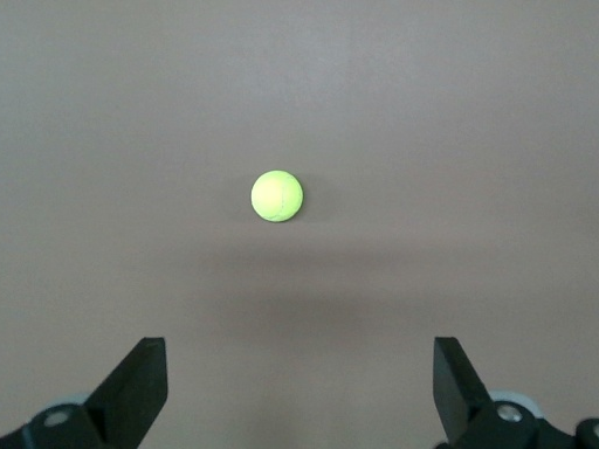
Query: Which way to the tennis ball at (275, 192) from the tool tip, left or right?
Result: left
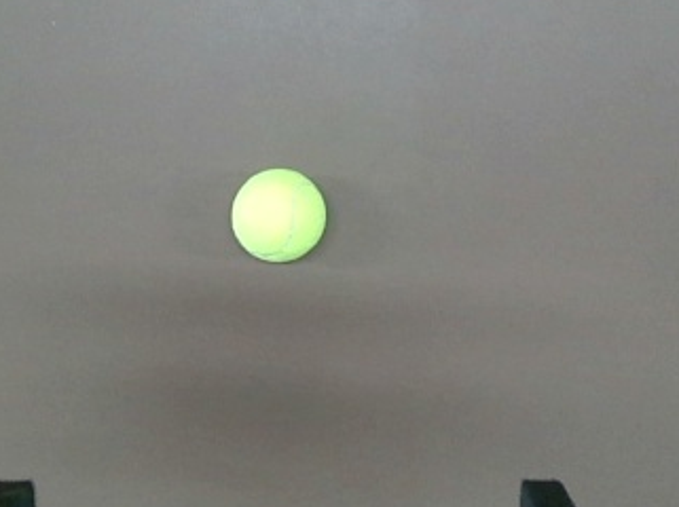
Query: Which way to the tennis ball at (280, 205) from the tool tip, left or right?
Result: left
